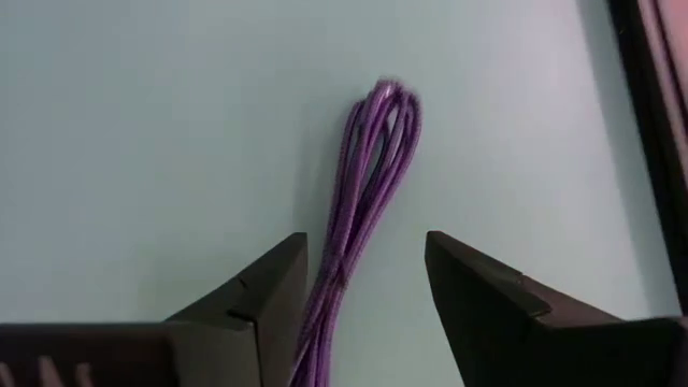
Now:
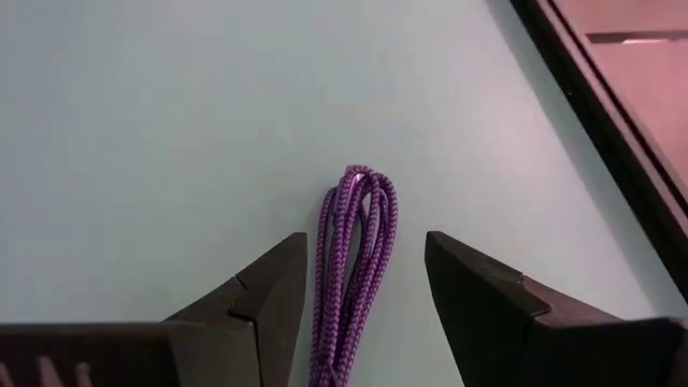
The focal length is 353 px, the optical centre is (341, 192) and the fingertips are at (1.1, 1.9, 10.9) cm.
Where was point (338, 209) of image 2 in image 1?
[364, 121]
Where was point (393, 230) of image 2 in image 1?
[415, 145]
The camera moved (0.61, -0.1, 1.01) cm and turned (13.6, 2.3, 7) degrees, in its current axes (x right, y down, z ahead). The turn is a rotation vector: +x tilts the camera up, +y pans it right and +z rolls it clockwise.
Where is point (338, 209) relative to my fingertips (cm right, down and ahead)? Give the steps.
Match in image 1: (364, 121)
Lens distortion: small
Without the rotation = (364, 121) rotated by (-13.6, -2.3, -7) degrees = (346, 204)
Parallax in x = 346 - 338 = 8 px, too small to triangulate
Depth by eye ≈ 13.1 cm
Right of the camera = (x - centre x) × depth / focal length = (338 - 341) × 13.1 / 353 = -0.1 cm
Down from the camera = (y - centre y) × depth / focal length = (209 - 192) × 13.1 / 353 = 0.6 cm
Offset = (right, down, depth) - fingertips = (-0.1, 0.6, 13.1) - (1.1, 1.9, 10.9) = (-1.2, -1.3, 2.2) cm
If I closed now, would that point be between the fingertips? no
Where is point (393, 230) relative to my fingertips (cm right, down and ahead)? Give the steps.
Match in image 1: (415, 145)
Lens distortion: small
Without the rotation = (415, 145) rotated by (-13.6, -2.3, -7) degrees = (399, 221)
Parallax in y = 221 - 230 = -9 px, too small to triangulate
Depth by eye ≈ 13.5 cm
Right of the camera = (x - centre x) × depth / focal length = (393 - 341) × 13.5 / 353 = 2.0 cm
Down from the camera = (y - centre y) × depth / focal length = (230 - 192) × 13.5 / 353 = 1.5 cm
Offset = (right, down, depth) - fingertips = (2.0, 1.5, 13.5) - (1.1, 1.9, 10.9) = (0.9, -0.4, 2.6) cm
If I closed now, would that point be between the fingertips? no
